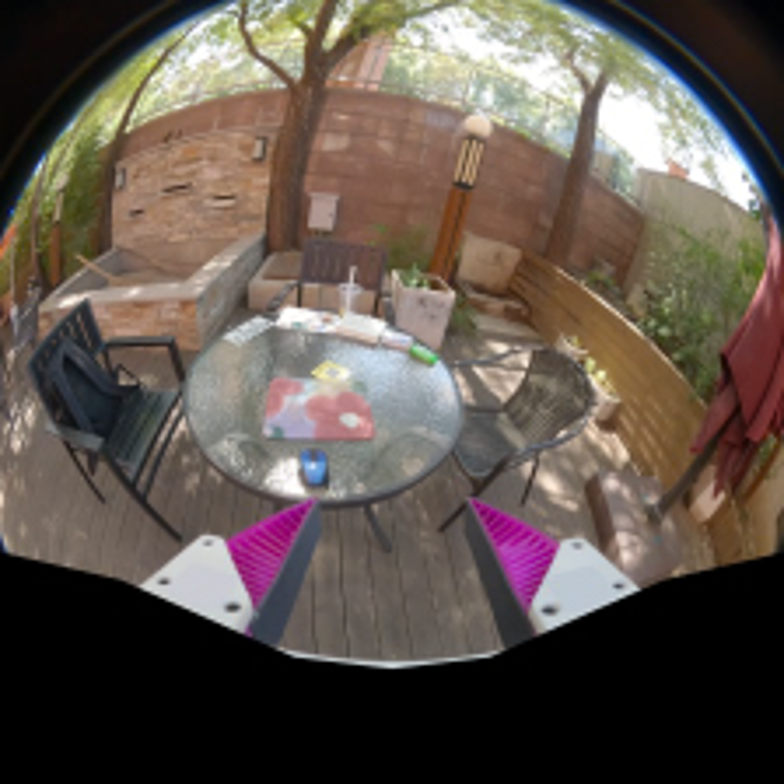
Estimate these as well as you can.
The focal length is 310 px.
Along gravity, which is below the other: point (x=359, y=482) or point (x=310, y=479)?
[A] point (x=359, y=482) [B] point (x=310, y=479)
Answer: A
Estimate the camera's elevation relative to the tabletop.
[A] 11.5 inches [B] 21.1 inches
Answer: B
